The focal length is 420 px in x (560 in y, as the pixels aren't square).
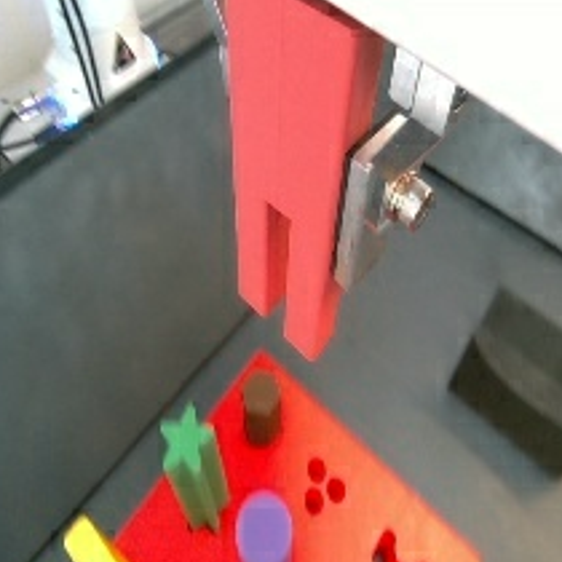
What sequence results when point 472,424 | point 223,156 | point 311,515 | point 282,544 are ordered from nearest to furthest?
point 282,544
point 311,515
point 472,424
point 223,156

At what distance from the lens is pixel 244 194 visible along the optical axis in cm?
14.7

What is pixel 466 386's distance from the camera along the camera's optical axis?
16.81 inches

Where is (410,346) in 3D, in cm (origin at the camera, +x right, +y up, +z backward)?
(14.7, -5.6, -47.4)

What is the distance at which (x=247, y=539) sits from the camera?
0.771 ft

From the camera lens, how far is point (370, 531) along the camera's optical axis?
1.087 feet

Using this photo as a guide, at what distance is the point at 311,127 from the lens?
0.11 meters

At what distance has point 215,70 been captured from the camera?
47.1cm

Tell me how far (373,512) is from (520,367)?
0.747 ft

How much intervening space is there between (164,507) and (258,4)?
0.32m

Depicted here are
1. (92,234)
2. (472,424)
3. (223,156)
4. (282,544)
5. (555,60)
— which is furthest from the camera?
(223,156)

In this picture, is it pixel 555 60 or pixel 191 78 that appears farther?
pixel 191 78

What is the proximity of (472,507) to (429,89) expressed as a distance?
1.223 ft

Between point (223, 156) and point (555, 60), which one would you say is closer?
point (555, 60)

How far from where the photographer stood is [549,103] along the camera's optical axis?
6.6cm

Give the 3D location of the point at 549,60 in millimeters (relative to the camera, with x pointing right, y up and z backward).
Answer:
(41, 25, -64)

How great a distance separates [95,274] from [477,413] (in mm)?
399

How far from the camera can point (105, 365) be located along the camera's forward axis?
0.40 m

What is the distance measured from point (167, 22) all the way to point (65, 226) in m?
0.65

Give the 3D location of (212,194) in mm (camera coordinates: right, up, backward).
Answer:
(-76, 72, -467)

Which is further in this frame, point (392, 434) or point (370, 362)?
point (370, 362)

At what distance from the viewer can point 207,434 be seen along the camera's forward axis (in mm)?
265

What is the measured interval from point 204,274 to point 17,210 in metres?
0.18
